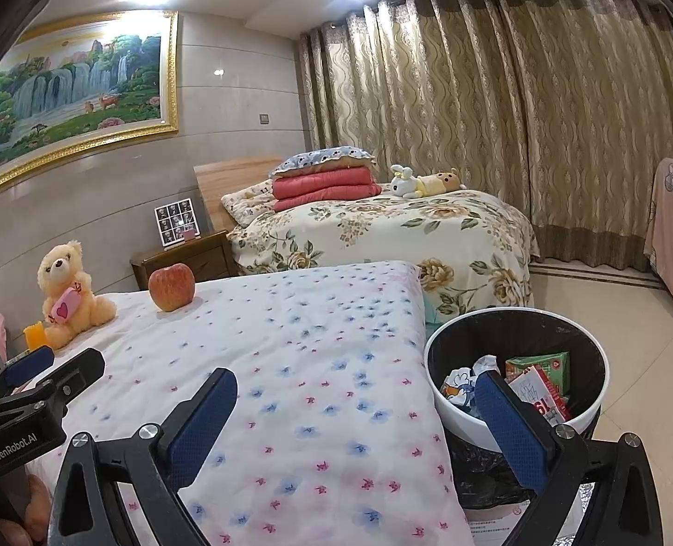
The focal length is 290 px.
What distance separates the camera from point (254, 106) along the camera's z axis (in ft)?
6.521

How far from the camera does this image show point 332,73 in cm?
205.7

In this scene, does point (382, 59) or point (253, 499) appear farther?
point (382, 59)

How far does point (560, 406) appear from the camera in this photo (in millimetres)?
177

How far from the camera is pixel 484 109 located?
1.558 m

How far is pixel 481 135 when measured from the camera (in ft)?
5.371

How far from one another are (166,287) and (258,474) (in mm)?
388

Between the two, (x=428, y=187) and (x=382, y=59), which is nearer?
(x=428, y=187)

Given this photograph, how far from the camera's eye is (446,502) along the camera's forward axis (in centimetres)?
11.1

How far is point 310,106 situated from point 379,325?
256.6cm

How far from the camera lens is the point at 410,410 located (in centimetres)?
18.1

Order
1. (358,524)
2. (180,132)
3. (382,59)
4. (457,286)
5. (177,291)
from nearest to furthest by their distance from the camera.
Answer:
1. (358,524)
2. (177,291)
3. (457,286)
4. (180,132)
5. (382,59)

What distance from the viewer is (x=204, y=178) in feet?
5.323

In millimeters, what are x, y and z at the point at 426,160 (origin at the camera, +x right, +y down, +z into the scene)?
(664, -850, 1952)

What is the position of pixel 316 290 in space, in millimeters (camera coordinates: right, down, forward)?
(-30, 26, 427)

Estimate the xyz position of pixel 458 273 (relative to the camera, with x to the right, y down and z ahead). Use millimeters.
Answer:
(387, 0, 853)

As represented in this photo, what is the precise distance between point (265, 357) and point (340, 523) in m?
0.192

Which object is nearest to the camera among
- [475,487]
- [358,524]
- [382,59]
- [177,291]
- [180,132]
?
[358,524]

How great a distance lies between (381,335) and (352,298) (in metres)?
0.108

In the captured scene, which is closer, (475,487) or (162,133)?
(475,487)

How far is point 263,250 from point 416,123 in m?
1.463

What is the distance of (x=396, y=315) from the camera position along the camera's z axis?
31.3 cm

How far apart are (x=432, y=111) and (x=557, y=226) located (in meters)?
1.193
